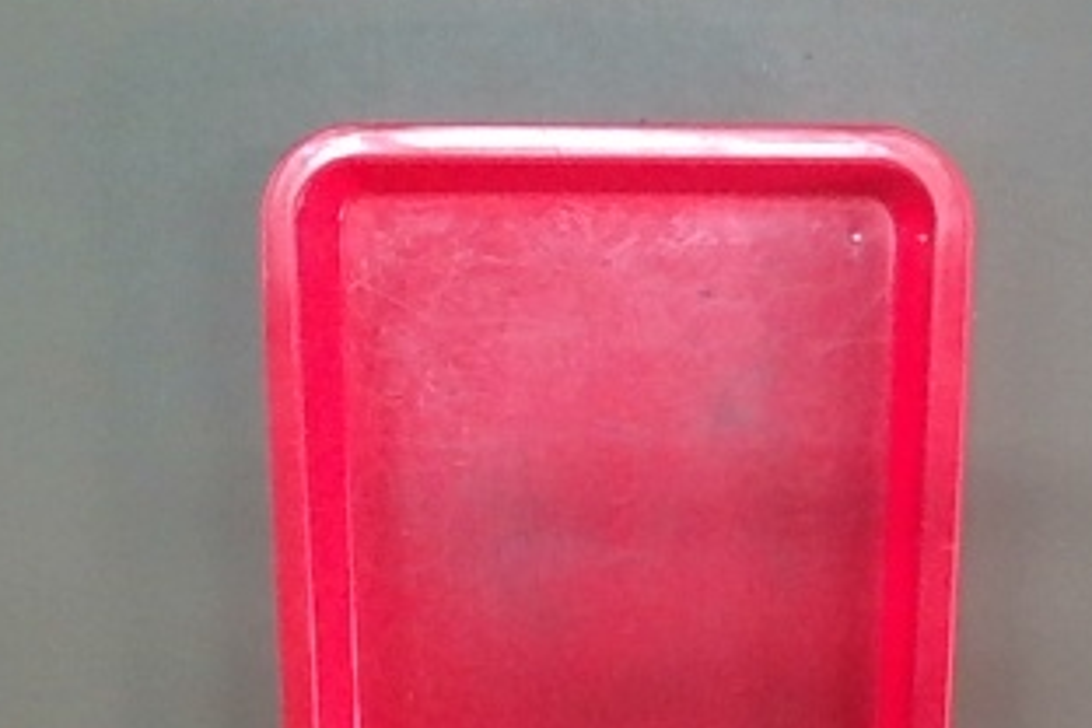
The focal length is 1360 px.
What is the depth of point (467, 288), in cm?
53.6
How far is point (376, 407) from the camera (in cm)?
54.5
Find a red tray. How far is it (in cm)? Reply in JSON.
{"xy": [621, 386], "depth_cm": 54.3}
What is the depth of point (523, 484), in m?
0.550
